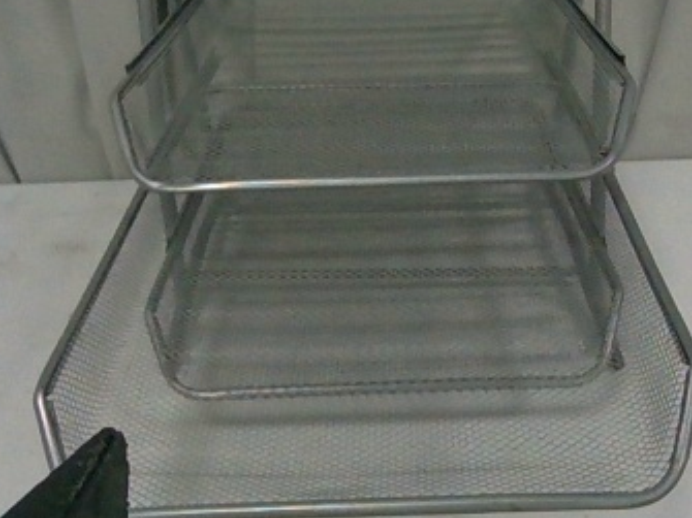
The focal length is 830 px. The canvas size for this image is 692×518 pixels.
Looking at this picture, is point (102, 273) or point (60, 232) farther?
point (60, 232)

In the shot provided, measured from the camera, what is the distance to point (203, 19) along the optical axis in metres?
0.610

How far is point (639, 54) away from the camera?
69.0cm

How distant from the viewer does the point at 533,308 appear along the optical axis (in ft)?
1.853

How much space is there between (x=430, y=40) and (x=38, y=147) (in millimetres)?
361

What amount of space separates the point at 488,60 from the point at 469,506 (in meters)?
0.476

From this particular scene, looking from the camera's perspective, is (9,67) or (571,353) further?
(9,67)

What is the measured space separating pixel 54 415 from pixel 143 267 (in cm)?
13.7

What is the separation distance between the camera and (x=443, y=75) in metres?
0.705

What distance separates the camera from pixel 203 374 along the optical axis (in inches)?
20.56

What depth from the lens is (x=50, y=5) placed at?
664 mm

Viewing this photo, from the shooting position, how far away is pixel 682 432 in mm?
311

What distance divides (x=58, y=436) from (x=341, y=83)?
1.498 ft

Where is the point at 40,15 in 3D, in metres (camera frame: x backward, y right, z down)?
(-0.669, -0.249, -0.199)

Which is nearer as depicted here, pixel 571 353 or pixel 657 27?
pixel 571 353

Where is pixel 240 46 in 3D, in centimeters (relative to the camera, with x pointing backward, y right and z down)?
(-68.6, -8.8, -17.8)

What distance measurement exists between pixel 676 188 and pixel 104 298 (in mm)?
522

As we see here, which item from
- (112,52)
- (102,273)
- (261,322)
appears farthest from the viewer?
(112,52)

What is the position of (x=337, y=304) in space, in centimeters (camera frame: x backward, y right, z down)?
(-57.9, -0.6, 3.2)

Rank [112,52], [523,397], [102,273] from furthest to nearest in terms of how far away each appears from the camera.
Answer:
[112,52]
[523,397]
[102,273]

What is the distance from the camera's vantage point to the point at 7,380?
1.742 feet

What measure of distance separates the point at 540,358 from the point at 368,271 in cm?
14.7

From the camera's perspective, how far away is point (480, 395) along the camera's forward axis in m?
0.498
